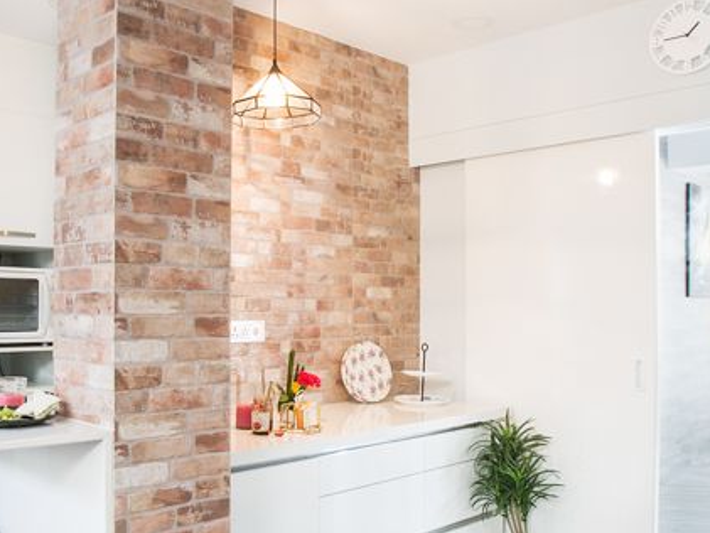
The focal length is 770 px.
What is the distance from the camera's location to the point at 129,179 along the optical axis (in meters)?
1.92

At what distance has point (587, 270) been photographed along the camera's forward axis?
11.6ft

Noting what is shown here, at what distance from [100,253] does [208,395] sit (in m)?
0.48

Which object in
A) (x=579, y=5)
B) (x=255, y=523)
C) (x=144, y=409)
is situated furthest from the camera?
(x=579, y=5)

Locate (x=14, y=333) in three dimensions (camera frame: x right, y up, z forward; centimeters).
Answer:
(-159, -31, 346)

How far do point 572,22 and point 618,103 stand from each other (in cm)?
45

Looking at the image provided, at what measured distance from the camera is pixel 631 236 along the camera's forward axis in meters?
3.40

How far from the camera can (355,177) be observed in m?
3.90

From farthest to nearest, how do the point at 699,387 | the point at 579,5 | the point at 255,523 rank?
the point at 699,387
the point at 579,5
the point at 255,523

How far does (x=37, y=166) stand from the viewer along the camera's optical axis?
366 centimetres

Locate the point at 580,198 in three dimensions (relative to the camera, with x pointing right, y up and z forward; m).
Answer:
(1.00, 0.30, 3.56)

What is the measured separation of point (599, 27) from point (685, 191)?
3221 millimetres

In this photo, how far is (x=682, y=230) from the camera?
6254 millimetres

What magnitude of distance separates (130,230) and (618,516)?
2535 mm

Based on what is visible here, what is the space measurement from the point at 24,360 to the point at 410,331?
201cm

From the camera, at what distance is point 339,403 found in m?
3.72

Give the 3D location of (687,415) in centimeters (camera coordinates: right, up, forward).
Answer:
(264, -121, 634)

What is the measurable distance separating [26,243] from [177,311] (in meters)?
1.95

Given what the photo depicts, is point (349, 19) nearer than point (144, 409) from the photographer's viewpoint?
No

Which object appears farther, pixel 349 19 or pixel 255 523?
pixel 349 19

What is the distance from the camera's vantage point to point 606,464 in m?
3.42

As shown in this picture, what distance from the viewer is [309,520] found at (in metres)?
2.64

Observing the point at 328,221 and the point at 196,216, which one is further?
the point at 328,221
